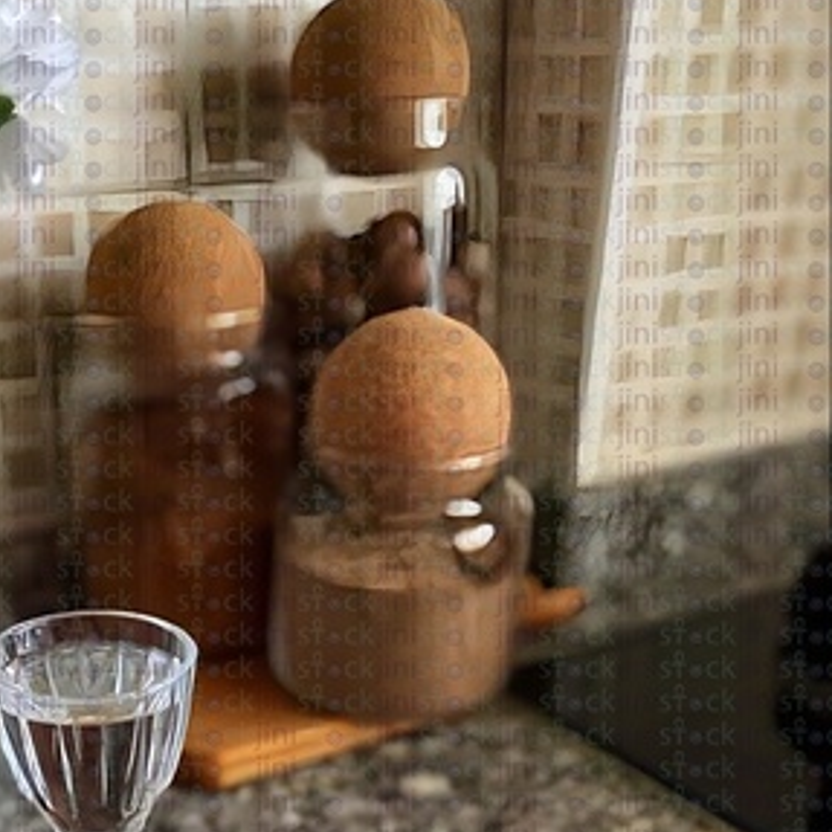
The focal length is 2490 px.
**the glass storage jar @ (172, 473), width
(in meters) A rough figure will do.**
around 0.08 meters

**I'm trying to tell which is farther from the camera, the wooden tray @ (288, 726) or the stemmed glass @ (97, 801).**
the wooden tray

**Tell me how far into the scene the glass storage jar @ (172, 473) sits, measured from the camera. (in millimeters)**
around 878 millimeters

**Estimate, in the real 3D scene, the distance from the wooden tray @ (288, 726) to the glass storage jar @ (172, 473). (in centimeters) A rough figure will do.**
around 10 centimeters

